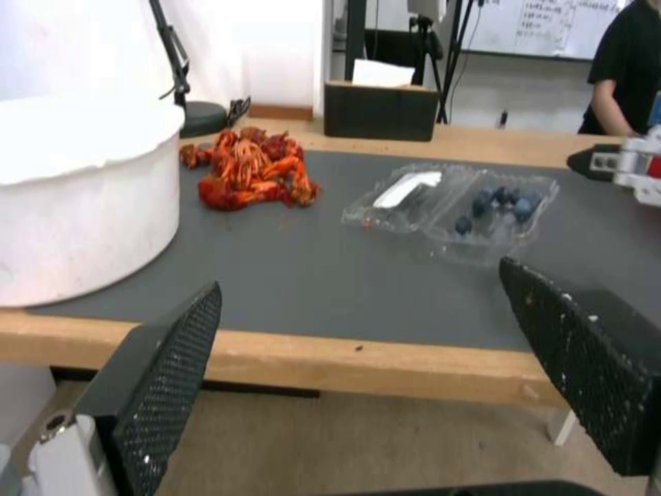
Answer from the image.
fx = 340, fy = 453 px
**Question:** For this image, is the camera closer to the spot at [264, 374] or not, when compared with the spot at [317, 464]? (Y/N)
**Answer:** Y

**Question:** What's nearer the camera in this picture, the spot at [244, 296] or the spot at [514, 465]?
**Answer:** the spot at [244, 296]

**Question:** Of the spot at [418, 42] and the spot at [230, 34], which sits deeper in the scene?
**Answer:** the spot at [418, 42]

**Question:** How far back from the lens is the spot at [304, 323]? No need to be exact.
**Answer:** 27 cm

